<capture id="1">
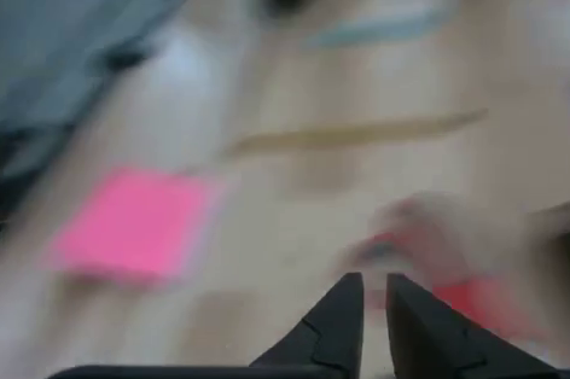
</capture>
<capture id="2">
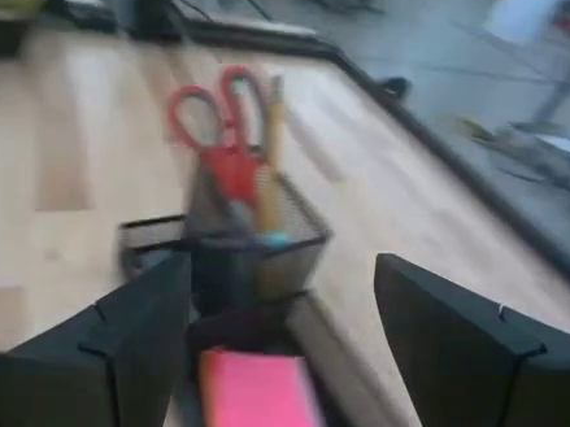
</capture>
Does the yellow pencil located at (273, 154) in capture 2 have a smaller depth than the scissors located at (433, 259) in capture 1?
no

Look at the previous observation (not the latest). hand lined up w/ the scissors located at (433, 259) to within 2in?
no

